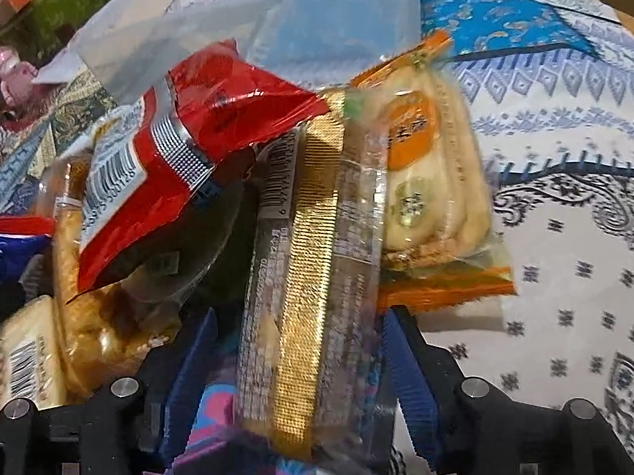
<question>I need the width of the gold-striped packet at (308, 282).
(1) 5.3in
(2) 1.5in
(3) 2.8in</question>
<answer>2</answer>
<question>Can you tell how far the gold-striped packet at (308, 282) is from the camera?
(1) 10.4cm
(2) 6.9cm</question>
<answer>1</answer>
